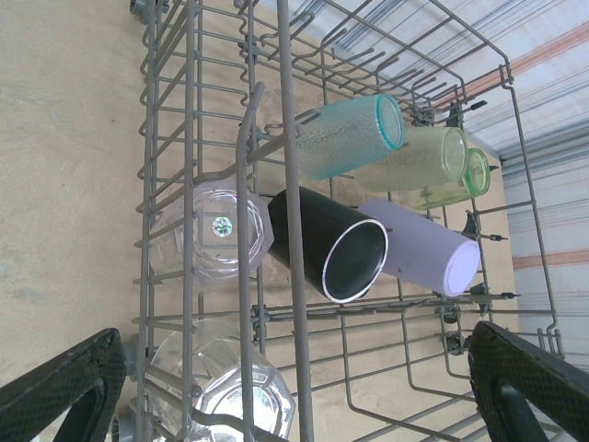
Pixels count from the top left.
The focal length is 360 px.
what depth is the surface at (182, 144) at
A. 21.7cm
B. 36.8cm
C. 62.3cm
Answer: B
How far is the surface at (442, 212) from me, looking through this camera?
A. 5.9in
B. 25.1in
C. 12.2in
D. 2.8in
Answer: B
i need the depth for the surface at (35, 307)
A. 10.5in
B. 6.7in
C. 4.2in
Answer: A
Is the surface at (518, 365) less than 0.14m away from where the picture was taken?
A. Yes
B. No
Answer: A
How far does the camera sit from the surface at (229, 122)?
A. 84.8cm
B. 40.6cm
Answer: B
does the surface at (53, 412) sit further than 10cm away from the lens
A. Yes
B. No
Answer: B
